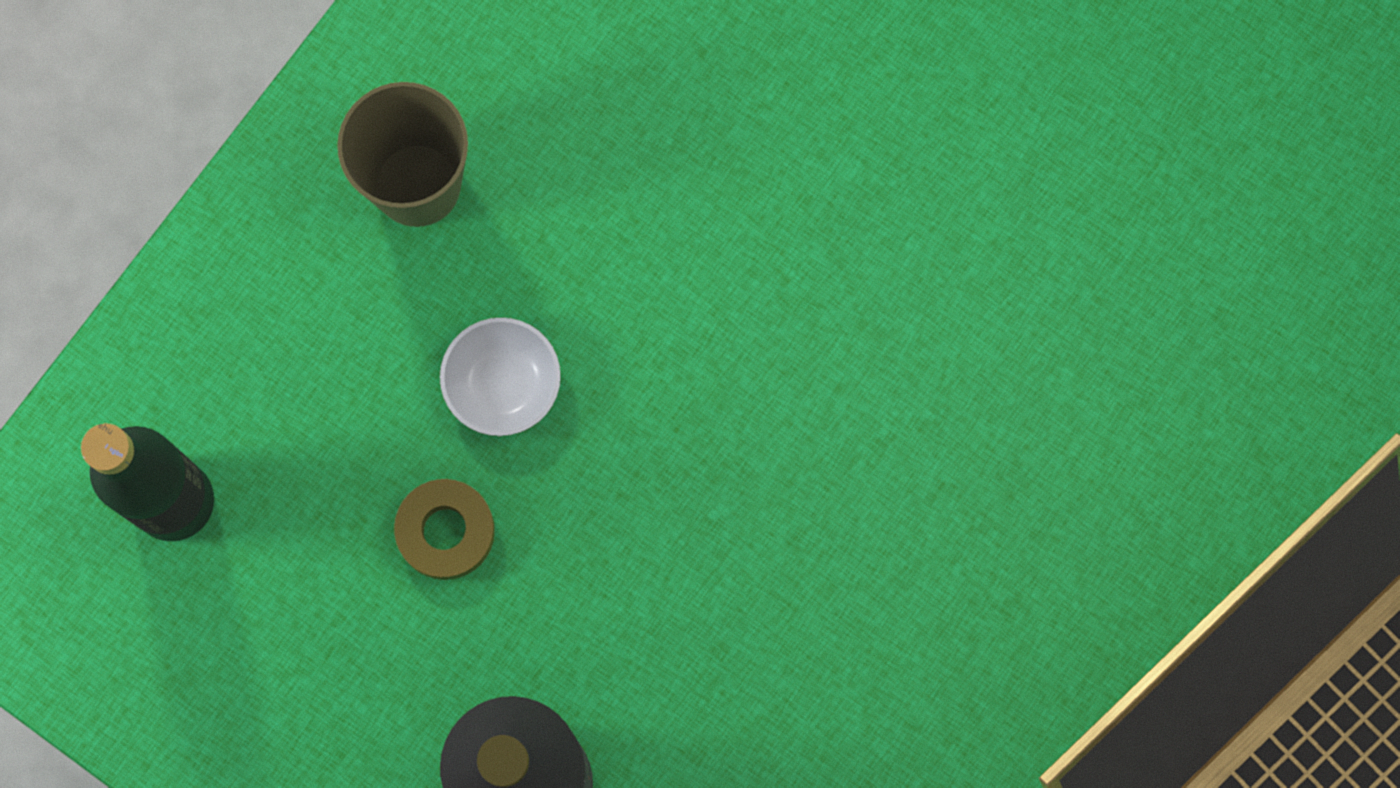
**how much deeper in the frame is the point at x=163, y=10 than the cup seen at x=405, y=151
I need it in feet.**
About 3.0 ft

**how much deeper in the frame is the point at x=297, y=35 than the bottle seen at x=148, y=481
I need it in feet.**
About 3.7 ft

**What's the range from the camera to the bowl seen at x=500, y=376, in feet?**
About 6.3 ft

